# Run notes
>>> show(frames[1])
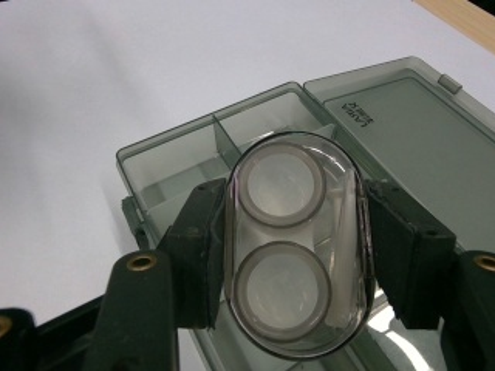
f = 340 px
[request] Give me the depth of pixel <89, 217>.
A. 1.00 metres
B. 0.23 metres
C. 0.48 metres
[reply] B
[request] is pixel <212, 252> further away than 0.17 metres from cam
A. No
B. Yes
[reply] A
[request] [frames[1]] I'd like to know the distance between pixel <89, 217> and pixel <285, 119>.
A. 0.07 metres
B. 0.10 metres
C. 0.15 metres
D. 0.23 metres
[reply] C
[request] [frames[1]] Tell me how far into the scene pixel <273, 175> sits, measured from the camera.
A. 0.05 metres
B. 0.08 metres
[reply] B
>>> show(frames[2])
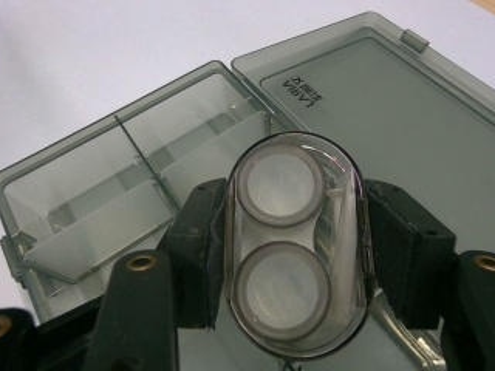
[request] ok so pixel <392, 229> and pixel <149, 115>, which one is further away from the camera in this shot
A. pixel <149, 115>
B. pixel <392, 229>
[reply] A
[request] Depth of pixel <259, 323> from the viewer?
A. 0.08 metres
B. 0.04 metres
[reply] A
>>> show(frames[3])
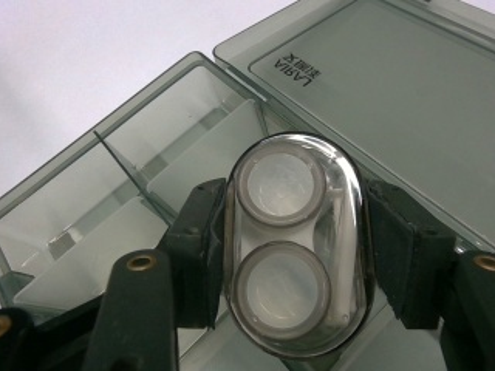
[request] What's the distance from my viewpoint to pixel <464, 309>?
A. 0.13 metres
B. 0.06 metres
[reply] B
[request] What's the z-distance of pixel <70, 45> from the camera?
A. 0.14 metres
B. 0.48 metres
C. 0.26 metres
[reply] C
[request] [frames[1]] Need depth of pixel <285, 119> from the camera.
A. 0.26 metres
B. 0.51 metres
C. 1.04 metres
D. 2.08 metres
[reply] A
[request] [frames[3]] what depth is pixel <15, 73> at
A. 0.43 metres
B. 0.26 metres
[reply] B
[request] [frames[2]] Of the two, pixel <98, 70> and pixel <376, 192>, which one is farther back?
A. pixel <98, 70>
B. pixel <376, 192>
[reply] A
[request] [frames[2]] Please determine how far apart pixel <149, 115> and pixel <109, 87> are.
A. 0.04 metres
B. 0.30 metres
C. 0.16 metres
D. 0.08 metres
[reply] D
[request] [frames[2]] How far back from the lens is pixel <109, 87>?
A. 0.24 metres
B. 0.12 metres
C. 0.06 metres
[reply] A
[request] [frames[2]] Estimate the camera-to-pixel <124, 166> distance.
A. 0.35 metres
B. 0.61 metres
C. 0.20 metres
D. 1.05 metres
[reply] C
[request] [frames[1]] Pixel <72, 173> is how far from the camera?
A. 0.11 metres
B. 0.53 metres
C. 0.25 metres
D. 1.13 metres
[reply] C
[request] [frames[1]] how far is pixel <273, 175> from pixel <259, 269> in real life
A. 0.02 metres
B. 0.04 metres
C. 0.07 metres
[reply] A
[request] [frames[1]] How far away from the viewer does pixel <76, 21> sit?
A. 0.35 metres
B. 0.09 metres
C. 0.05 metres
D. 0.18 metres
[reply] A
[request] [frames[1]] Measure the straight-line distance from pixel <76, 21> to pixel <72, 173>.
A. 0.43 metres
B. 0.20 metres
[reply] B
